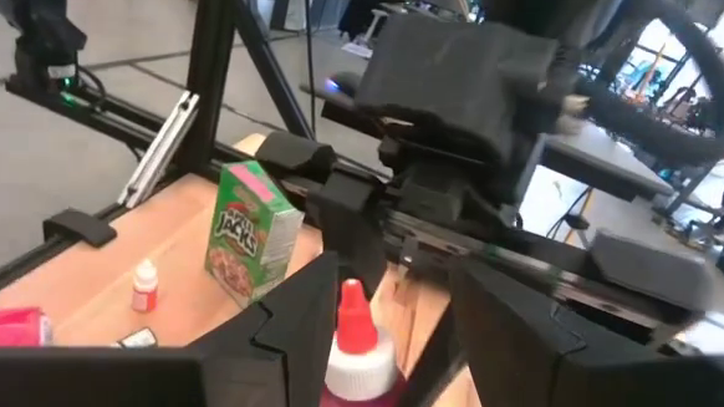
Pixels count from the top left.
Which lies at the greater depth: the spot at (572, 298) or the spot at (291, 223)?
spot at (291, 223)

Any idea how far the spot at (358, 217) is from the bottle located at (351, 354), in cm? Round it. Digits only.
5

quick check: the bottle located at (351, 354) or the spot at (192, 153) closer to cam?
bottle located at (351, 354)

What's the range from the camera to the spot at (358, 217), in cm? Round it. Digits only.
16

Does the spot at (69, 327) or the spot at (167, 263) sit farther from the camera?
spot at (167, 263)

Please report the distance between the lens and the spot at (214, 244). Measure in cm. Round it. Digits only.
39

